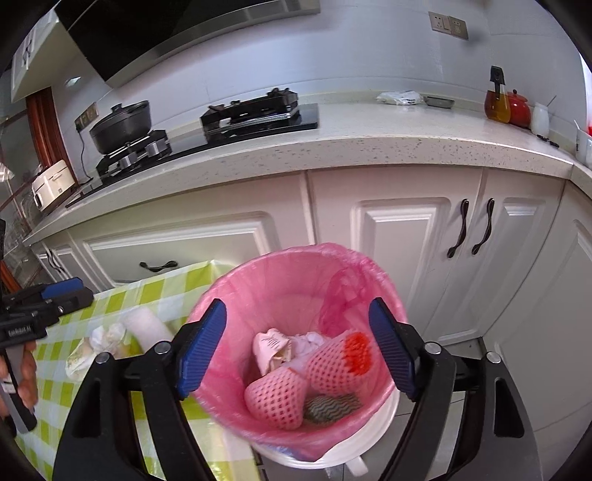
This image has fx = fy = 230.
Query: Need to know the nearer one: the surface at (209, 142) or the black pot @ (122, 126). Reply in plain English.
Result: Looking at the surface at (209, 142) and the black pot @ (122, 126), the camera sits closer to the surface at (209, 142).
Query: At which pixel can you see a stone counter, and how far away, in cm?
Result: (370, 144), 24.4 cm
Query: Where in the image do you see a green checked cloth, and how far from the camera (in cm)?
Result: (163, 292), 37.4 cm
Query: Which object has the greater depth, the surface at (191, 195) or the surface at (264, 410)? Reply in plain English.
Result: Of the two, the surface at (191, 195) and the surface at (264, 410), the farther is the surface at (191, 195).
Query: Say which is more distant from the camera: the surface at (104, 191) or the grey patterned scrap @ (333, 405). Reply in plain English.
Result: In terms of distance to the camera, between the surface at (104, 191) and the grey patterned scrap @ (333, 405) the larger belongs to the surface at (104, 191).
